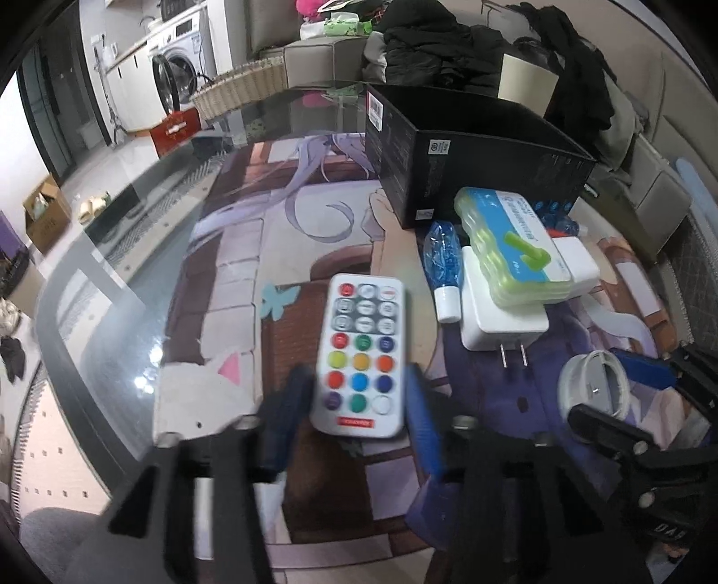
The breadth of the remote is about 1.6 in.
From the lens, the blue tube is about 5.3 in away.
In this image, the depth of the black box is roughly 5.2 in.
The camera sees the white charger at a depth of 4.7 in.
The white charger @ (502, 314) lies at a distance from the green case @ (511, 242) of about 1.5 in.
